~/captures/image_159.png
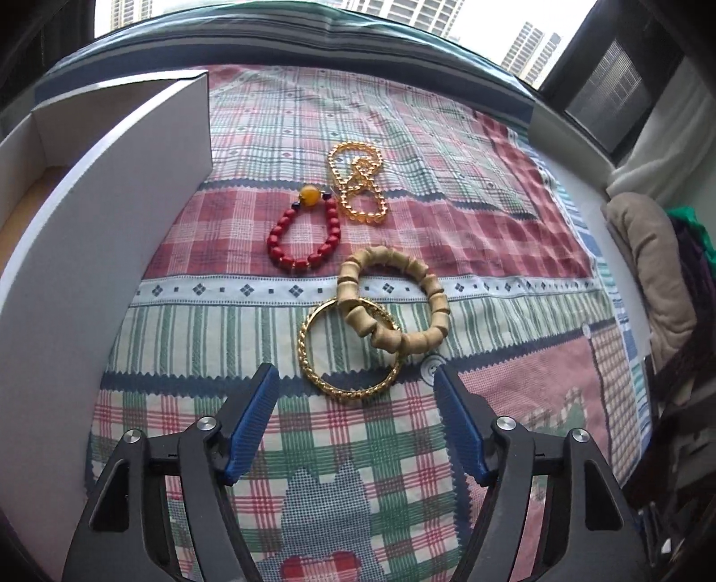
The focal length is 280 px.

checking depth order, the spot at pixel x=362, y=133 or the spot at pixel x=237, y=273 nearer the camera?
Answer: The spot at pixel x=237, y=273.
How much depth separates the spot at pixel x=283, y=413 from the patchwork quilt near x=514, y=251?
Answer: 0.123 meters.
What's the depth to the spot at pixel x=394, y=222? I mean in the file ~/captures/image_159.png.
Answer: 0.233 meters.
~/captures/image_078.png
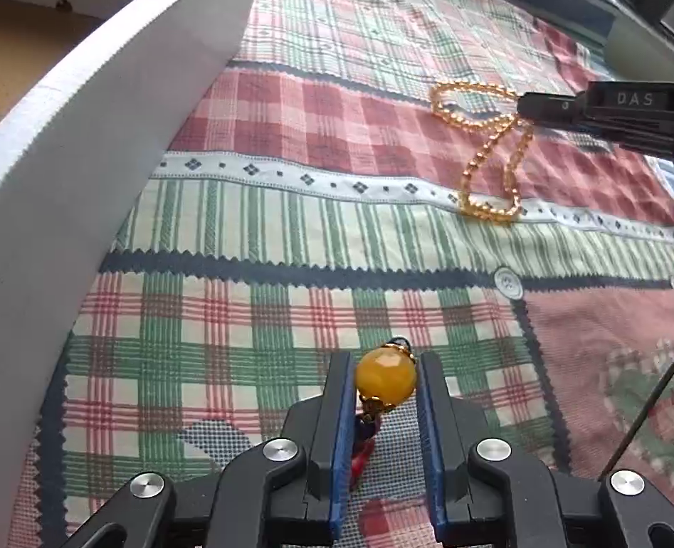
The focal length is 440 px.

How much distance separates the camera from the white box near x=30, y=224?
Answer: 0.103 meters.
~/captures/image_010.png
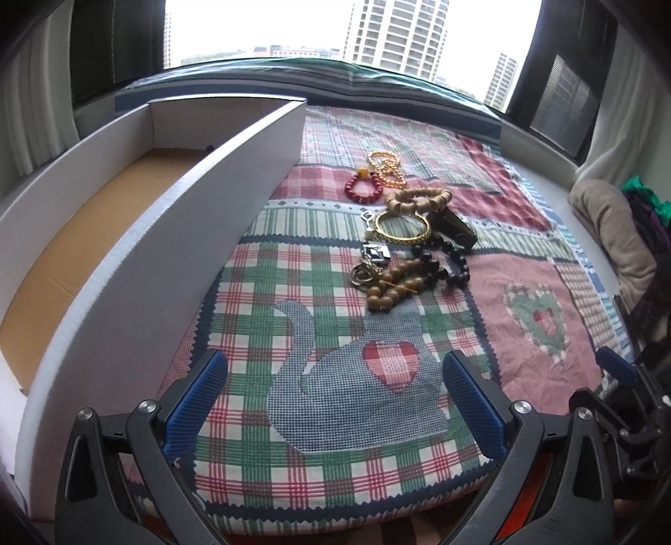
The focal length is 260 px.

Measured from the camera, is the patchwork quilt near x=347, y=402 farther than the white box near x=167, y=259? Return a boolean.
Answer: True
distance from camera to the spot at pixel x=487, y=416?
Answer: 0.065 meters.
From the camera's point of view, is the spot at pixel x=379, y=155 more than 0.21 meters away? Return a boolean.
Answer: True
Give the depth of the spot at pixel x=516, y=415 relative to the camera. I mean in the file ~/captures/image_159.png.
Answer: 0.174 meters.
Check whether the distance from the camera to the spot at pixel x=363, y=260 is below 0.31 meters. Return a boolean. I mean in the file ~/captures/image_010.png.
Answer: True
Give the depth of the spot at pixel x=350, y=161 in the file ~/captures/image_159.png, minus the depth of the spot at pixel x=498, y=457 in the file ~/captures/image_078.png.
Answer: 0.179 meters.
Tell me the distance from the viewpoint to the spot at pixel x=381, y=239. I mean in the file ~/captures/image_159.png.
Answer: 0.217 meters.
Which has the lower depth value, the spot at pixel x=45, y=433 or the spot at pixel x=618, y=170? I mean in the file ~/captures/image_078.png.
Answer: The spot at pixel x=45, y=433.
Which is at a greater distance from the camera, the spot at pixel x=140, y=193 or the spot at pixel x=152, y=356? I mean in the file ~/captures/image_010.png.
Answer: The spot at pixel x=140, y=193.
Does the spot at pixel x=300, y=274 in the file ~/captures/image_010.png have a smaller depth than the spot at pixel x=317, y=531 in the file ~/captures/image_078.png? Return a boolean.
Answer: False
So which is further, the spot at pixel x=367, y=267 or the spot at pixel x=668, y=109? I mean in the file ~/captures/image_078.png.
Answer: The spot at pixel x=367, y=267.
